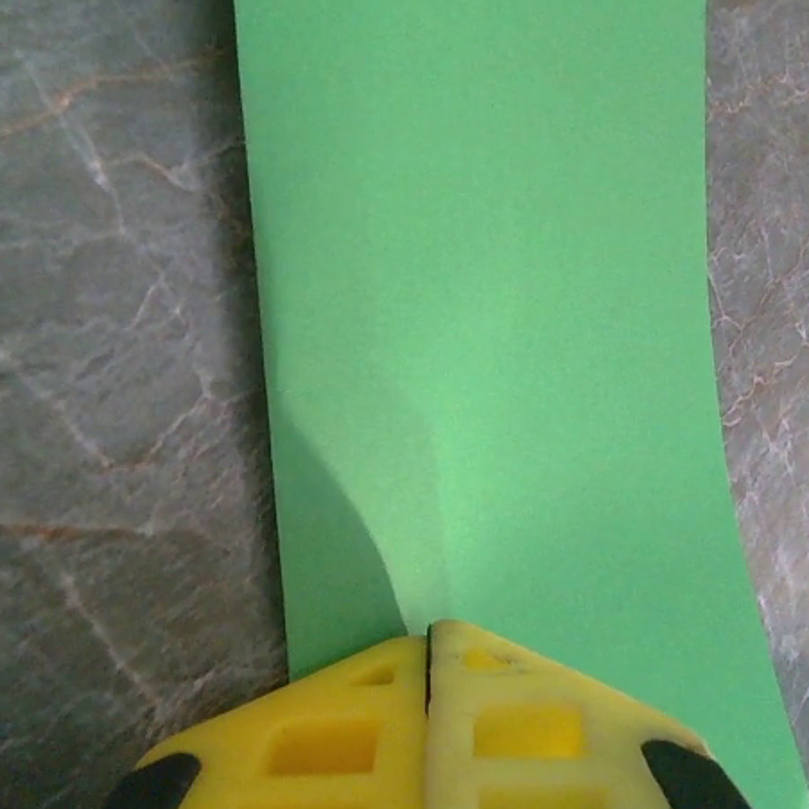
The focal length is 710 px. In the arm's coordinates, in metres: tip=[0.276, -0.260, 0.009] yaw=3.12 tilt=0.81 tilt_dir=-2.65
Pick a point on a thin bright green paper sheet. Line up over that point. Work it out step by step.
Thin bright green paper sheet: at (476, 142)
Going straight down, the gripper lands at: (426, 659)
Gap right in the picture ≈ 0.010 m
Gap up in the picture ≈ 0.069 m
Picture right, in the arm's axes = (cos(yaw), sin(yaw)) = (cos(3.12), sin(3.12)) = (-1.000, 0.022)
Picture up, in the arm's axes = (-sin(yaw), cos(yaw)) = (-0.022, -1.000)
Move = gap right * picture right + gap up * picture up = 0.010 * (-1.000, 0.022) + 0.069 * (-0.022, -1.000) = (-0.012, -0.069) m
Target = tip + move = (0.276, -0.260) + (-0.012, -0.069) = (0.264, -0.329) m
Length of the move = sqrt((-0.012)^2 + (-0.069)^2) = 0.070 m
Lined up before the move (within 0.02 m)? 0.070 >= 0.02, so no
